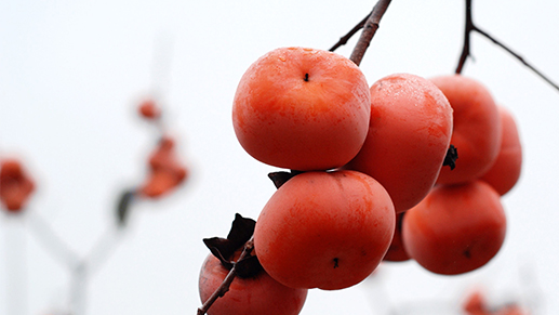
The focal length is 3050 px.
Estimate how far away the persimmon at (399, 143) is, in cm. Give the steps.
Edges: (434, 83), (395, 213)
True size ≈ 5.9 cm
Apparent size = sqrt((434 - 395)^2 + (213 - 83)^2) = 136 px
Distance from the camera = focal length * true size / apparent size = 3050 * 5.9 / 136 = 132.3 cm
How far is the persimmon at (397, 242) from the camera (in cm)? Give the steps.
Edges: (399, 214), (404, 261)
True size ≈ 2.4 cm
Apparent size = sqrt((404 - 399)^2 + (261 - 214)^2) = 47 px
Distance from the camera = focal length * true size / apparent size = 3050 * 2.4 / 47 = 155.7 cm
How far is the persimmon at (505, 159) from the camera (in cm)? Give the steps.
Edges: (513, 118), (495, 191)
True size ≈ 3.7 cm
Apparent size = sqrt((513 - 495)^2 + (191 - 118)^2) = 75 px
Distance from the camera = focal length * true size / apparent size = 3050 * 3.7 / 75 = 150.5 cm
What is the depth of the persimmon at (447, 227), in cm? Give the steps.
Edges: (401, 229), (506, 229)
True size ≈ 5.0 cm
Apparent size = 506 - 401 = 105 px
Distance from the camera = focal length * true size / apparent size = 3050 * 5.0 / 105 = 145.2 cm
